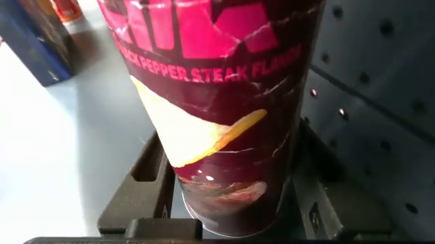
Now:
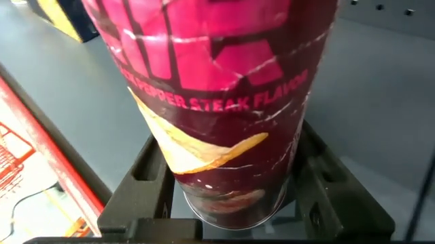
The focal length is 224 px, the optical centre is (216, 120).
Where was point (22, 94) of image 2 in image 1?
out of view
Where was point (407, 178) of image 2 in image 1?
out of view
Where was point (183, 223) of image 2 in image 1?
on the gripper
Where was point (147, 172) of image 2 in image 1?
on the gripper
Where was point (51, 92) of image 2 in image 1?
out of view
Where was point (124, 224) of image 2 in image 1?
on the gripper
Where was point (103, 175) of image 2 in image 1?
out of view
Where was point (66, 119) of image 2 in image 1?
out of view
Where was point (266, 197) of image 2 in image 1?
on the gripper
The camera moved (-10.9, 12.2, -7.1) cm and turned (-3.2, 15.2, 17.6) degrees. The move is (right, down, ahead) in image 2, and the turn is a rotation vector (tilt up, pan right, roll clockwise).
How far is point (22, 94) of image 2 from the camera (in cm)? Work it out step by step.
In image 1: out of view, so can't triangulate
Estimated depth ≈ 25.5 cm
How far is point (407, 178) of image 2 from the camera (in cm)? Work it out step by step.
In image 1: out of view, so can't triangulate
Estimated depth ≈ 15.4 cm
